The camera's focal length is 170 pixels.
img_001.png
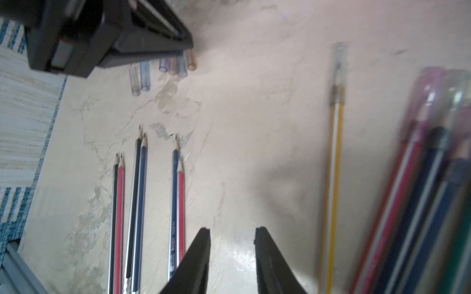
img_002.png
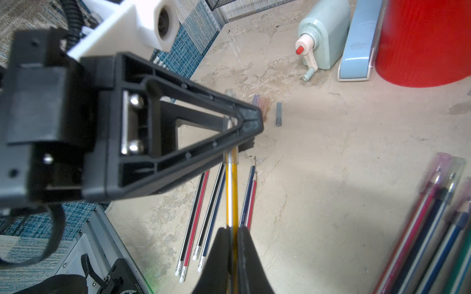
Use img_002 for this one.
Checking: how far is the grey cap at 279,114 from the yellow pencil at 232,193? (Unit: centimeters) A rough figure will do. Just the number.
22
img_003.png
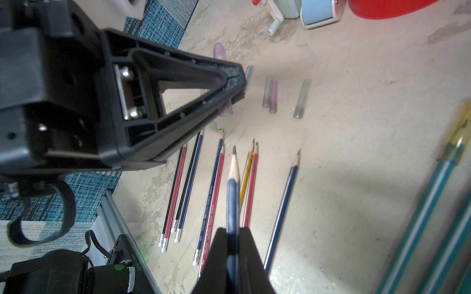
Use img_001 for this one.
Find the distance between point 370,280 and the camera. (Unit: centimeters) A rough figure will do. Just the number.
10
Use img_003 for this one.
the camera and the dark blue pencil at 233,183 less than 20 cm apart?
Yep.
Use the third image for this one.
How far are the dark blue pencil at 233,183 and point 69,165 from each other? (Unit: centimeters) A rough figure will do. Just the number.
8
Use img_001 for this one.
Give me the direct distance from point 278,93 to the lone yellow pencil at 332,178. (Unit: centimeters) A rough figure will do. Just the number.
8
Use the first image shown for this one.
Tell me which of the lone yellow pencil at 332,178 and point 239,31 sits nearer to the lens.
lone yellow pencil at 332,178
